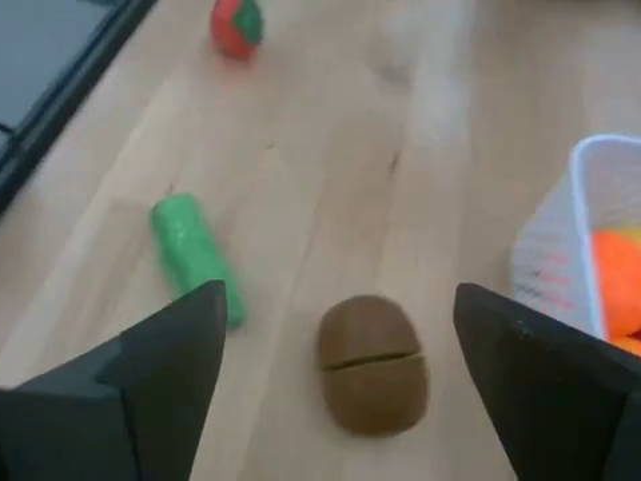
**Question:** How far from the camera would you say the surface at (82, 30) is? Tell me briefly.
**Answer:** The depth is 34.1 centimetres.

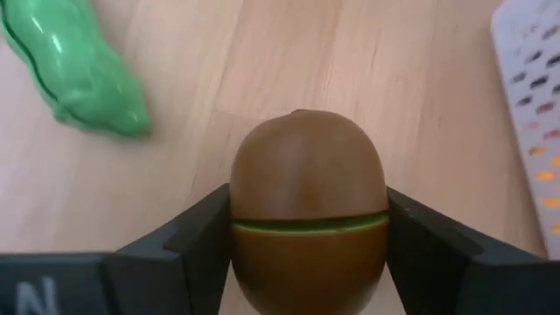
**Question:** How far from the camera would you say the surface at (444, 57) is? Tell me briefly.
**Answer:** The depth is 14.0 centimetres.

